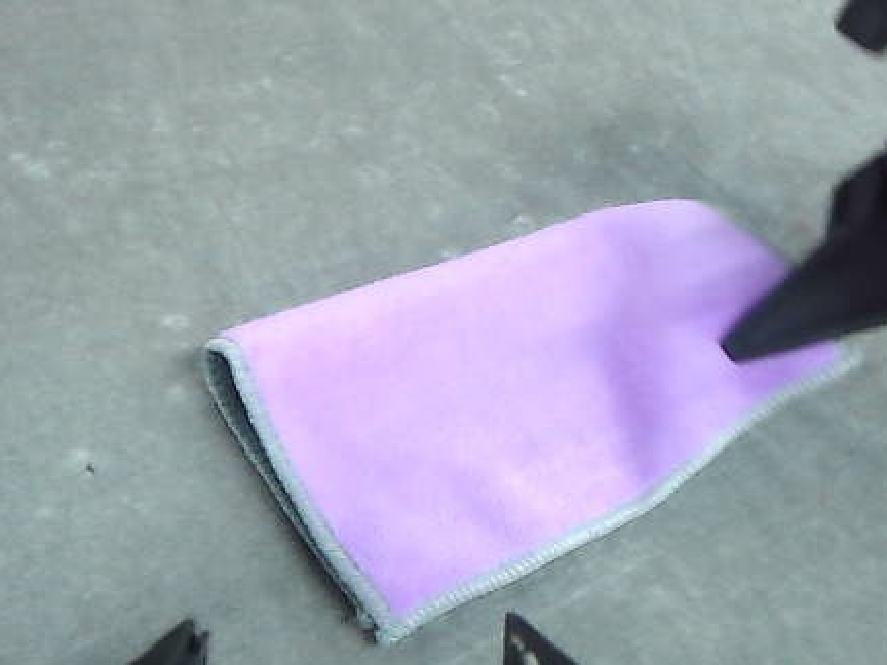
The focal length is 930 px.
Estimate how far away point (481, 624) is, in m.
0.32
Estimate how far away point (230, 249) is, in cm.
37.9
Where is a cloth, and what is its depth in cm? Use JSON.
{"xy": [454, 421], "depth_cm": 34.9}
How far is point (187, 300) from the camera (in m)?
0.36
